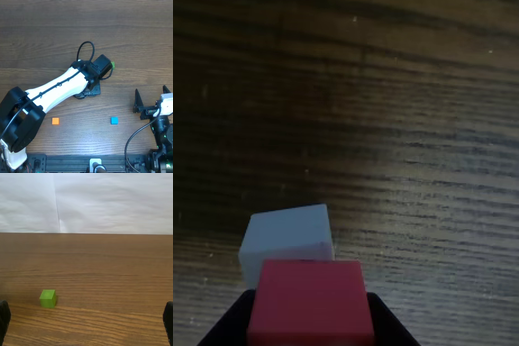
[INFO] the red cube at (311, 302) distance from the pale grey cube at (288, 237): 2.9 cm.
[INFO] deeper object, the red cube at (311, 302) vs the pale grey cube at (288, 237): The pale grey cube.
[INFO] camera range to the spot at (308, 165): 11.9 cm.
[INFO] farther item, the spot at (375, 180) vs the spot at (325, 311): The spot at (375, 180).
